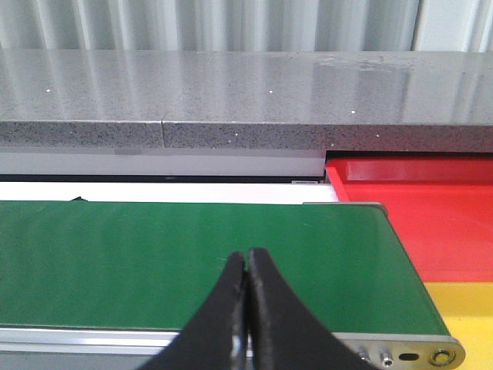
Up-down offset from the TCP line to the yellow tray near [464, 304], per the wrist camera? Answer in metres. down by 0.145 m
From this vantage point, how far off is the yellow tray near [464, 304]? Answer in metres. 0.325 m
How far do I shift left or right to line up with the yellow tray near [464, 304]? Answer in metres. right by 0.183 m
